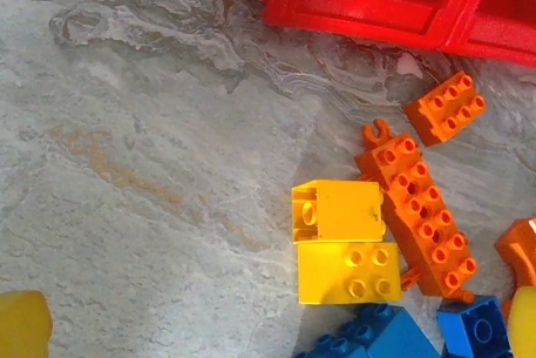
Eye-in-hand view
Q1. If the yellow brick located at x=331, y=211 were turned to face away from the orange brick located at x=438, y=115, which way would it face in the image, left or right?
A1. left

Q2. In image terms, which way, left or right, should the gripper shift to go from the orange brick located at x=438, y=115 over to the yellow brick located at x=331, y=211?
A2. left

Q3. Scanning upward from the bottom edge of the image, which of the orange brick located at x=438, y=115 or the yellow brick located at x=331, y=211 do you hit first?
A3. the yellow brick

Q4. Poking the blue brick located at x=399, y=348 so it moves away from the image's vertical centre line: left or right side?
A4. left

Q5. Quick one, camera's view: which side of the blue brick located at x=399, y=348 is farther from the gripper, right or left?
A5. right

